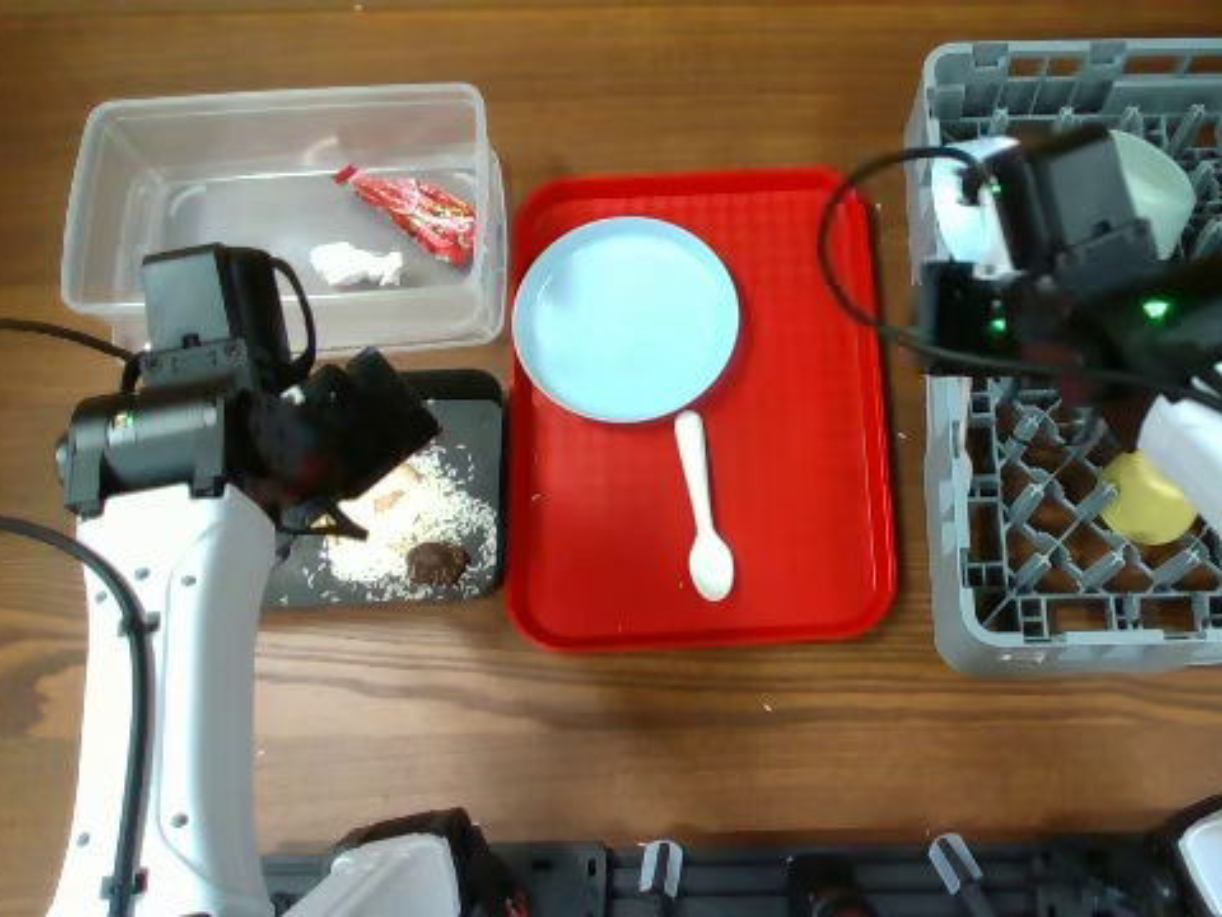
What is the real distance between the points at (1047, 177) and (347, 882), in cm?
49.5
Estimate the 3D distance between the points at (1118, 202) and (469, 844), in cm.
51.9
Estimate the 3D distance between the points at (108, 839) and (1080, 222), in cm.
47.0
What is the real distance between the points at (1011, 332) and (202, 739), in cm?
42.6
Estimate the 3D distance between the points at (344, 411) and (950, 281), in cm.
35.5
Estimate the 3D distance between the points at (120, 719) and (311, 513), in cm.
24.9
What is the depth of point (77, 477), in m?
0.473
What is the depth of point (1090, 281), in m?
0.553
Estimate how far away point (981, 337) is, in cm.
65.9
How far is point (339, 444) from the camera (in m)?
0.647
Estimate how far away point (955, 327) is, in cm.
66.9
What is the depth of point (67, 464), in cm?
47.6
